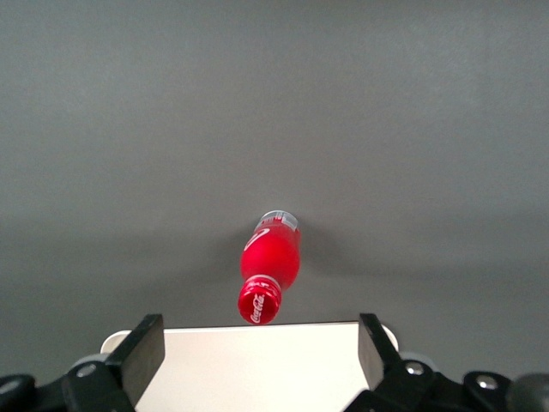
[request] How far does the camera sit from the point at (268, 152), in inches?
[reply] ~14.7 in
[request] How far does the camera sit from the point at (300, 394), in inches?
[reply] ~16.7 in
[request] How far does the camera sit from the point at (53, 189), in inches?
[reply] ~15.3 in
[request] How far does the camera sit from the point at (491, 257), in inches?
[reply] ~15.2 in
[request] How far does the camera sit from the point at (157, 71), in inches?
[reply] ~14.2 in
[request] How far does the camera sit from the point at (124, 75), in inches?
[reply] ~14.3 in
